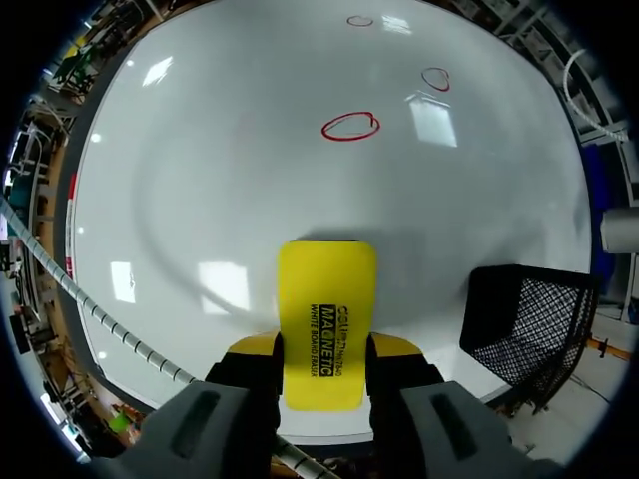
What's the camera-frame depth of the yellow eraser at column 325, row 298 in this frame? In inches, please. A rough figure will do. It's roughly 4 inches from the lens.
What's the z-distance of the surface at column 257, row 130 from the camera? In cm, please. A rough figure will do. I'd say 13 centimeters.
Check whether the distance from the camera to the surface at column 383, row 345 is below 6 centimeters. No
